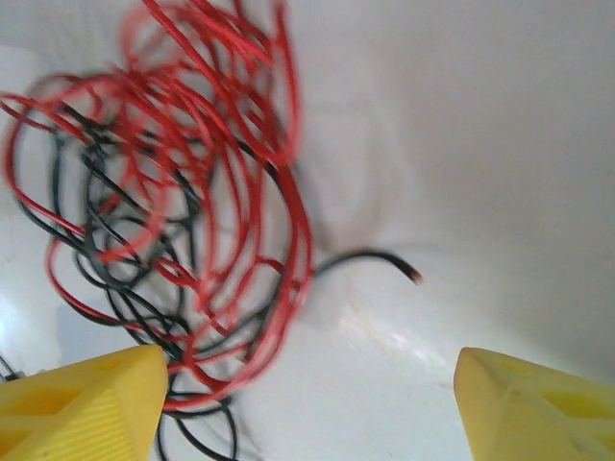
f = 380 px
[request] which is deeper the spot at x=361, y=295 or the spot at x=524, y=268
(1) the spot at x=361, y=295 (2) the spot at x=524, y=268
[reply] (1)
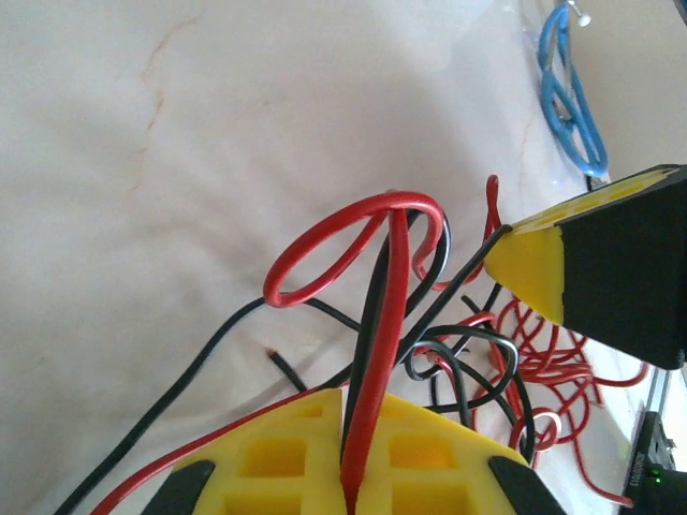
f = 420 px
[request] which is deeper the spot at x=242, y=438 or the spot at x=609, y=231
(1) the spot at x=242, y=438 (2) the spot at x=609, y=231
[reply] (2)
